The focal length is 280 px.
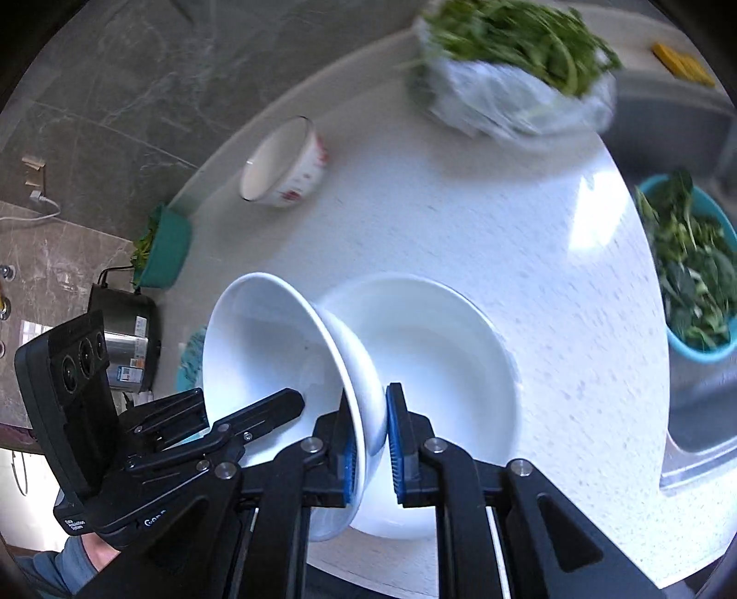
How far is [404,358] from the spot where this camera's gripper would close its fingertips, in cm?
5.0

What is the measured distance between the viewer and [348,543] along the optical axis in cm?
19.6

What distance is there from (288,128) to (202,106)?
0.599ft

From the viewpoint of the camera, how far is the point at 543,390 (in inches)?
5.75

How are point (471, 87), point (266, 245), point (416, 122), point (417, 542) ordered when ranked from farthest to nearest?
point (266, 245) → point (416, 122) → point (417, 542) → point (471, 87)

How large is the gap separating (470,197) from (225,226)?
1.201 ft

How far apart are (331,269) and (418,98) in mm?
190

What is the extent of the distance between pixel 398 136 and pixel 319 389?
0.24 metres

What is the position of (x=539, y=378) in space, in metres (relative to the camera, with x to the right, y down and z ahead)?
(0.105, 0.036, 0.149)

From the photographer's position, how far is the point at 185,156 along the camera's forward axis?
362mm

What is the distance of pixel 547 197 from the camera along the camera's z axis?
0.16m

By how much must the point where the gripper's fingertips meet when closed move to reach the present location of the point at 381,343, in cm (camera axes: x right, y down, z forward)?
(0.7, -2.2, 4.4)

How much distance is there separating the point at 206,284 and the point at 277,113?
27.9 centimetres

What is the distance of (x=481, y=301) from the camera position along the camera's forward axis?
17.7 centimetres

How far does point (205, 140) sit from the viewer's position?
13.31 inches

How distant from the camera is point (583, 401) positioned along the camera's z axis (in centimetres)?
13.0

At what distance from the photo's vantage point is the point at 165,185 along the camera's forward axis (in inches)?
16.66

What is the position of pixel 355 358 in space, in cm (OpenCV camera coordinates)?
(-0.5, 1.4, 10.4)

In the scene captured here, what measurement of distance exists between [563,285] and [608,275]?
0.115 feet

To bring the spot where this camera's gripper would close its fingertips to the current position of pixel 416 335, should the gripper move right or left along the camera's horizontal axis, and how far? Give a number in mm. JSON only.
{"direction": "right", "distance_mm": 28}

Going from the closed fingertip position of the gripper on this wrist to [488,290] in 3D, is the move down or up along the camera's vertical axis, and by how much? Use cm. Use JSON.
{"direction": "up", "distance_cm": 5.6}

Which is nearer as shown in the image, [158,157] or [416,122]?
[416,122]

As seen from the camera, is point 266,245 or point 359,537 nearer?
point 359,537

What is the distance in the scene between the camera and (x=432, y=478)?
0.07 metres

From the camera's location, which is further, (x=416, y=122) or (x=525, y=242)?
(x=416, y=122)

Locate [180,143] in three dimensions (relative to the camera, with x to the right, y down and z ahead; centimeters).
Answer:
(-31.9, -29.9, 33.0)

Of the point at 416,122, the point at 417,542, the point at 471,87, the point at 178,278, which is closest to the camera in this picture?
the point at 471,87
